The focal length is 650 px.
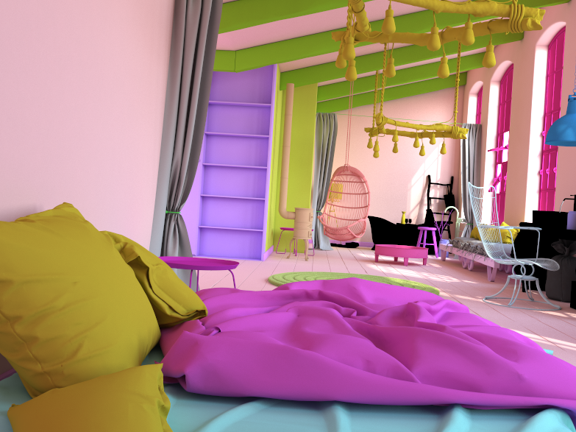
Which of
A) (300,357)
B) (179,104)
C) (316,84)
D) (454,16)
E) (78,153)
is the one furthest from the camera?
(316,84)

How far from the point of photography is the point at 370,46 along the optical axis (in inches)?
406

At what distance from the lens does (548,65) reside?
1010 centimetres

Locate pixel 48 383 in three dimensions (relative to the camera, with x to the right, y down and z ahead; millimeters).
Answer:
(-725, 508, 1979)

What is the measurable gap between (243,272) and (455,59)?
23.5 ft

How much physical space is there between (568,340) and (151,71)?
366 centimetres

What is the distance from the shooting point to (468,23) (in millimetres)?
4915

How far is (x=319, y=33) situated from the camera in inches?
348

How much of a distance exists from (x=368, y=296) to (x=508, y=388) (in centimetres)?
130

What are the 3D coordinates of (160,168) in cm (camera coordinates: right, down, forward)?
(-100, -37, 508)

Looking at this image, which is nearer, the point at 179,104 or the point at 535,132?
the point at 179,104

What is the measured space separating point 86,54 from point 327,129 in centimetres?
1006

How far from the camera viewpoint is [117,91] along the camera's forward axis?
12.8ft

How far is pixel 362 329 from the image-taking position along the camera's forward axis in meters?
2.74

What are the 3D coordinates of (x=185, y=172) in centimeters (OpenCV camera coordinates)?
(-81, -34, 514)

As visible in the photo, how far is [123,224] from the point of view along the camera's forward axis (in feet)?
13.9

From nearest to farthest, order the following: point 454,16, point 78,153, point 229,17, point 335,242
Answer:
point 78,153, point 229,17, point 454,16, point 335,242

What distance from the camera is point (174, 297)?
2825mm

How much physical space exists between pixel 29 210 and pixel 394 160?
12.8m

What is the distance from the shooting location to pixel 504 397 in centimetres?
217

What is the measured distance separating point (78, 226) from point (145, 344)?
506mm

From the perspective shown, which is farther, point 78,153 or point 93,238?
point 78,153

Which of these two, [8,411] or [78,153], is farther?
[78,153]
